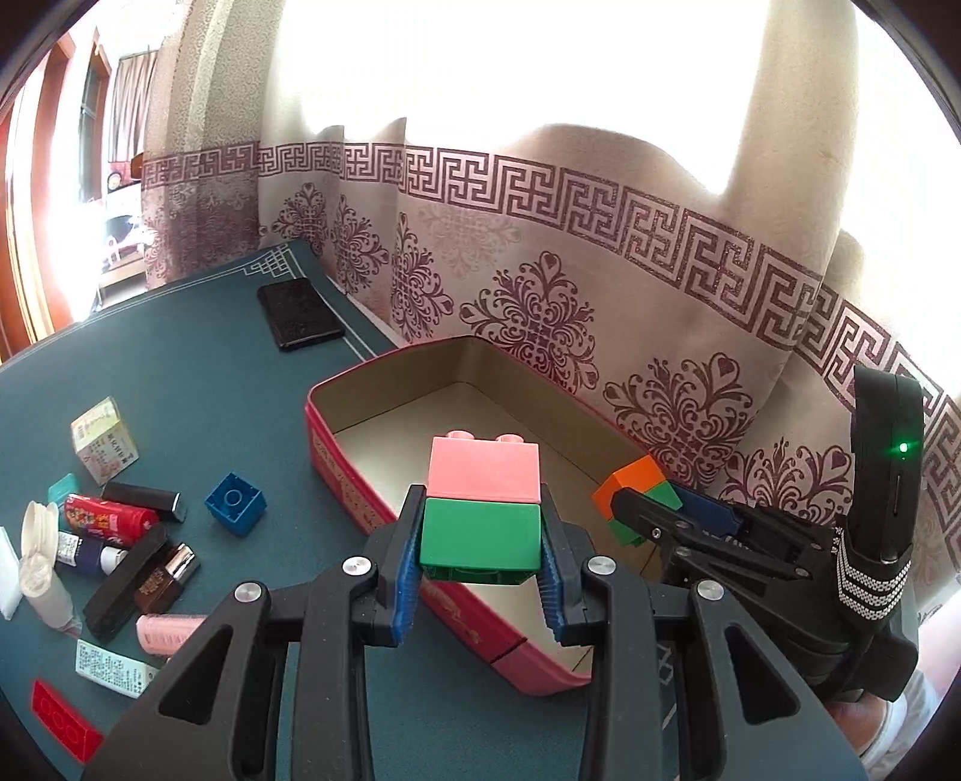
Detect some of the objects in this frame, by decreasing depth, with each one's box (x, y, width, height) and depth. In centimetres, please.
black wallet: [257, 278, 87, 73]; 39.4 cm
red cardboard box: [306, 336, 353, 359]; 30.0 cm
blue toy block: [205, 473, 61, 64]; 20.7 cm
red toy block: [426, 431, 115, 73]; 10.3 cm

